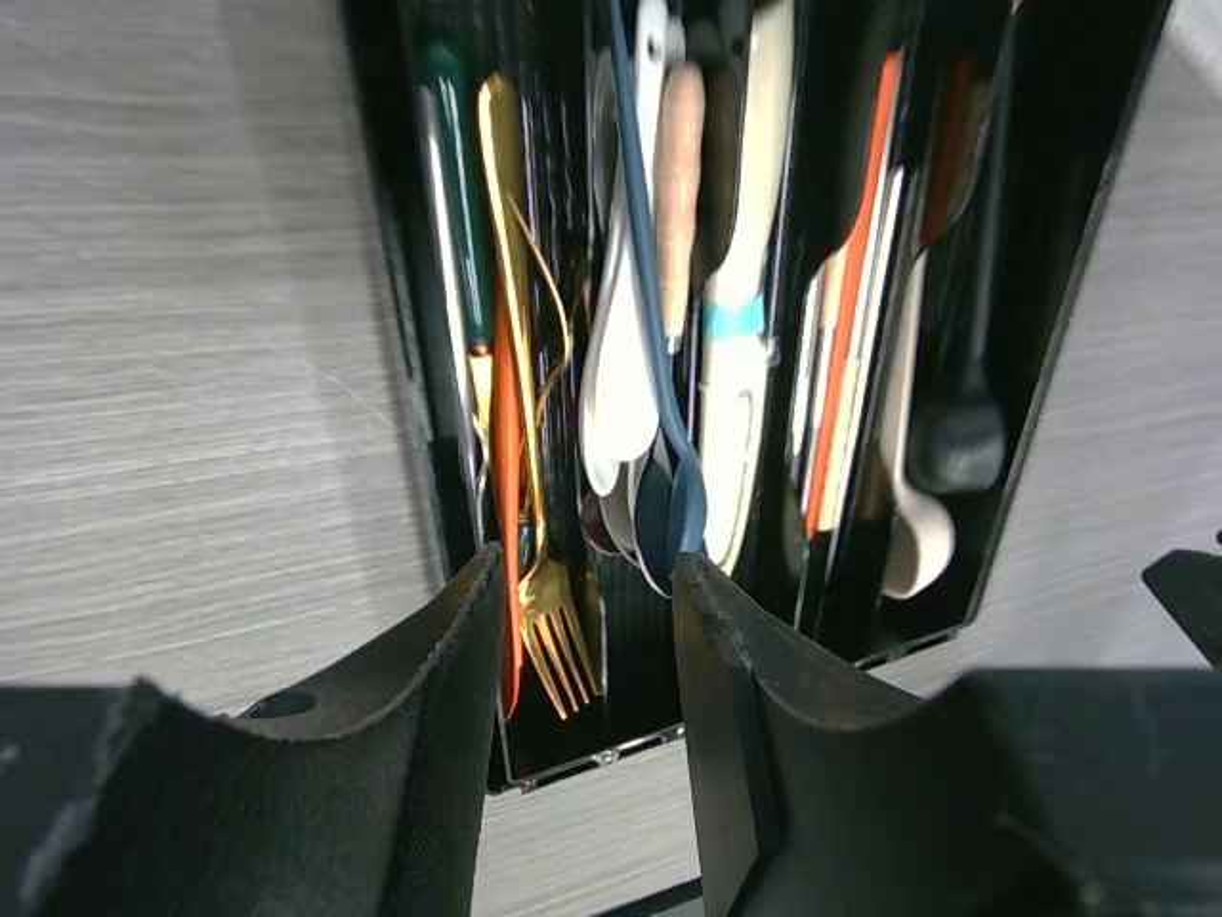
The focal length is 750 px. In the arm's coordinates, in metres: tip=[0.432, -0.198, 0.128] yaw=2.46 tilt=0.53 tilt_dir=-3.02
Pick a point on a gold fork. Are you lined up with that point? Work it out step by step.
Gold fork: at (554, 639)
Spot straight below the gripper: (478, 381)
Gap right in the picture ≈ 0.019 m
Gap up in the picture ≈ -0.101 m
Picture right, in the arm's axes = (cos(yaw), sin(yaw)) = (cos(2.46), sin(2.46)) = (-0.777, 0.630)
Picture up, in the arm's axes = (-sin(yaw), cos(yaw)) = (-0.630, -0.777)
Move = gap right × picture right + gap up × picture up = 0.019 × (-0.777, 0.630) + (-0.101) × (-0.630, -0.777) = (0.049, 0.090) m
Target = tip + move = (0.432, -0.198) + (0.049, 0.090) = (0.481, -0.108) m
Distance to move = √(0.049² + 0.090²) = 0.102 m
Lined up (within 0.02 m)? 0.102 ≥ 0.02, so no
